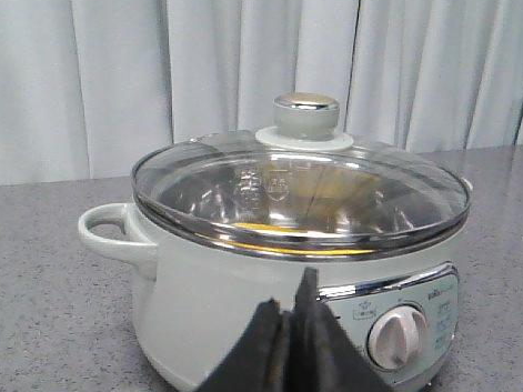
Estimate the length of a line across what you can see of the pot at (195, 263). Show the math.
Physical span ≈ 22.9 cm
Edge pixels: (82, 240), (456, 246)
Apparent span = sqrt((456 - 82)^2 + (246 - 240)^2) = 374 px
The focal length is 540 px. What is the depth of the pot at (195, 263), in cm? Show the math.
Depth = focal length * physical span / apparent span = 540 * 22.9 / 374 = 33.1 cm
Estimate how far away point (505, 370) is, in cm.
42.8
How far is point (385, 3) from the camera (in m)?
0.858
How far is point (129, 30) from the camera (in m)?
0.726
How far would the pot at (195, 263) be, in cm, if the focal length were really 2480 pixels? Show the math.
Depth = focal length * physical span / apparent span = 2480 * 22.9 / 374 = 151.9 cm
